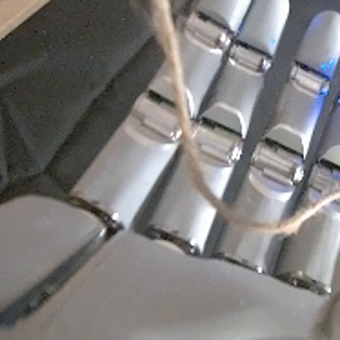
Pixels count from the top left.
Question: i need the depth for the spot at pixel [57, 51]
Answer: 42.3 centimetres

Question: Which is nearest the camera out of the spot at pixel [233, 28] and the spot at pixel [128, 19]?
Answer: the spot at pixel [233, 28]

Question: Is the camera more than 20 centimetres away from the spot at pixel [82, 104]?
Answer: yes

